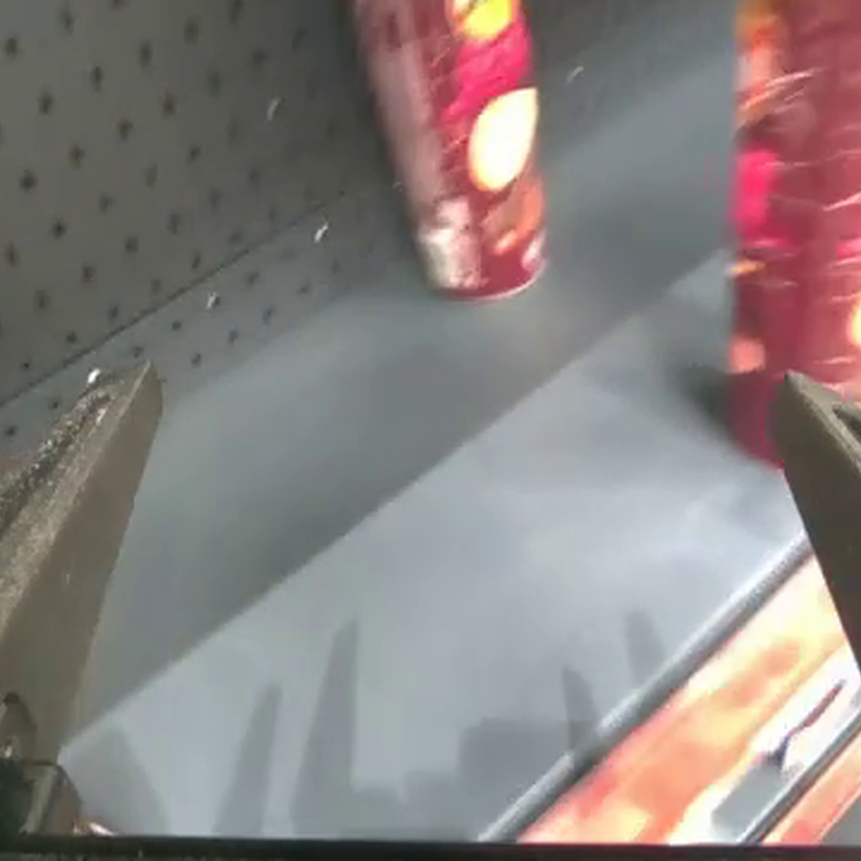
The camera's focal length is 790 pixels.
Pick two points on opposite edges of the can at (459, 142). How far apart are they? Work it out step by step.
Actual span ≈ 7.4 cm
Edges: (393, 154), (537, 130)
Apparent span = √((537 - 393)² + (154 - 130)²) = 146 px
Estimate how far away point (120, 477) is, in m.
0.108
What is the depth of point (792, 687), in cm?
27.2
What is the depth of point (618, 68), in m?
0.563
